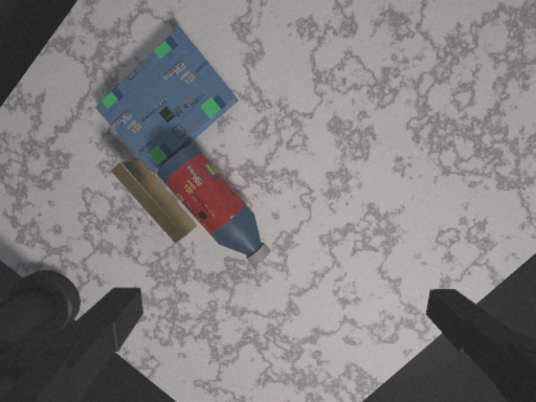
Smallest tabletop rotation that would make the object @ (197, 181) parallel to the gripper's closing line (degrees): 49
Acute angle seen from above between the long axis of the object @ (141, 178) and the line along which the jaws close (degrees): 50
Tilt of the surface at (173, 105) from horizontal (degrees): 0
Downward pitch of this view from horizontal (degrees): 81
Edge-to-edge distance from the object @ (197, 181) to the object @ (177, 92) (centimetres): 1
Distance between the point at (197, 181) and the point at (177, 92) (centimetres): 11
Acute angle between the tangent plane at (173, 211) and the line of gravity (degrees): 0
